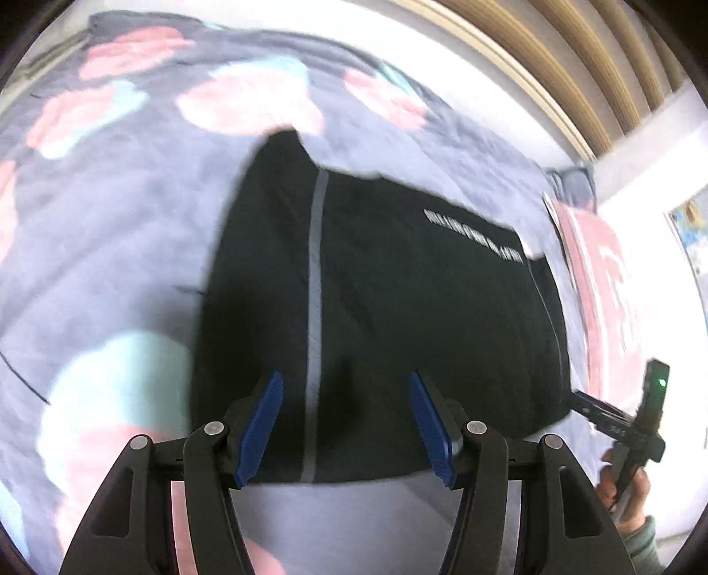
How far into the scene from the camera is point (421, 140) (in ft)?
1.58

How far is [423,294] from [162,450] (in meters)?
0.21

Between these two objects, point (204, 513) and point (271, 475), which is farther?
point (271, 475)

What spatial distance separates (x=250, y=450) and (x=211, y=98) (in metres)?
0.44

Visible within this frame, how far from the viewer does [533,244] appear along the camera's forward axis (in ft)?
1.79

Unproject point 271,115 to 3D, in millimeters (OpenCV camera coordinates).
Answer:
(-113, -268, 321)

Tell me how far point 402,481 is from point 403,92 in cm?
74.0

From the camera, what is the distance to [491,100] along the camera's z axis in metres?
0.56

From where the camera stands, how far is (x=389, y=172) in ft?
1.28

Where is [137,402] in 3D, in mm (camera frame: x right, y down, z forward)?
(-166, 80, 158)

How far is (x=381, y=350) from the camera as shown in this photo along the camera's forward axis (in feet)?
0.65

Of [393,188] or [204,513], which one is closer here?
[204,513]

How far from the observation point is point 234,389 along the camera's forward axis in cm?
15.9

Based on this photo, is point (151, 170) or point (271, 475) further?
point (151, 170)

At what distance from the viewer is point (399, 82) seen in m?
0.52

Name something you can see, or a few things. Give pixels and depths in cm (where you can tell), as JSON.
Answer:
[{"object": "black garment", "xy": [390, 309], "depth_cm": 21.3}, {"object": "bed cover", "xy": [132, 199], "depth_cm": 20.7}, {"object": "pink cloth", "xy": [606, 274]}, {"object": "slatted wooden headboard", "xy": [575, 66]}]

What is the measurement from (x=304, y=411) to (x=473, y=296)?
19.4cm

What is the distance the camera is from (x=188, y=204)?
9.31 inches
